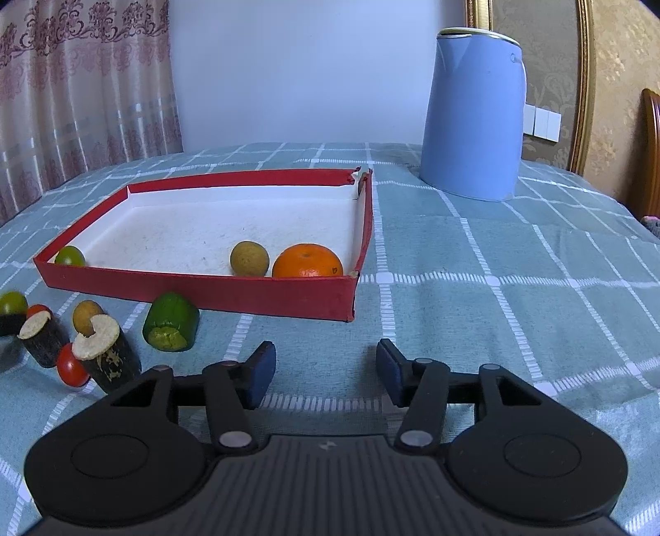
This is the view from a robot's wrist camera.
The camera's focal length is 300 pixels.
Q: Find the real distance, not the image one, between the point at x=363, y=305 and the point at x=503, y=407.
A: Approx. 0.144 m.
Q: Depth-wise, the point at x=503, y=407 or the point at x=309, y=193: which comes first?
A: The point at x=503, y=407.
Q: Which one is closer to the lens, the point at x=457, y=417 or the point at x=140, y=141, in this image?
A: The point at x=457, y=417.
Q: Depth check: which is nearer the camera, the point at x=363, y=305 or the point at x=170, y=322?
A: The point at x=170, y=322.
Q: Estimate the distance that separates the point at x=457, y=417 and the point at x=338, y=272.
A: Approx. 0.109 m.
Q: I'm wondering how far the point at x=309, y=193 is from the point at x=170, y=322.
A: Approx. 0.222 m.
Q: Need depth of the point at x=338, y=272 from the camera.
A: Approx. 0.189 m.
